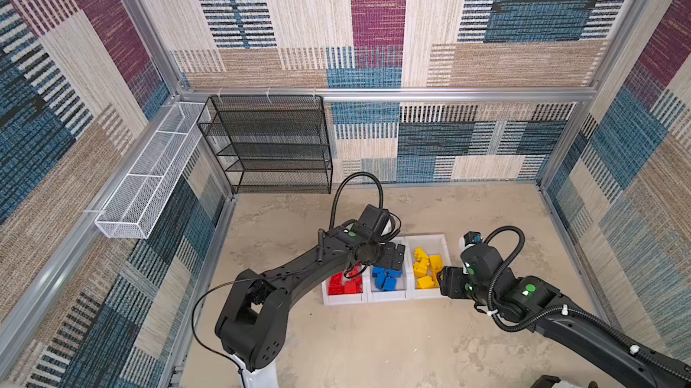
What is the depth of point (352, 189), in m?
1.250
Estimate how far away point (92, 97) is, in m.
0.668
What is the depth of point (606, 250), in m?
0.949
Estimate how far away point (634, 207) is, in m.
0.838
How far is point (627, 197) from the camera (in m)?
0.862
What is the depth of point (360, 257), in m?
0.666
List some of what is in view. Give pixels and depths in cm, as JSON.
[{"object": "yellow brick", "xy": [424, 283], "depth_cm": 93.0}, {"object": "black wire shelf rack", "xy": [264, 144], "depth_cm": 111.8}, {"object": "white wire mesh basket", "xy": [134, 210], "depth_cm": 71.3}]
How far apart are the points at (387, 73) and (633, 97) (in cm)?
63.4
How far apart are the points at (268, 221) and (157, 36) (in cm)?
59.3
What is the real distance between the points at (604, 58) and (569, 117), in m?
0.198
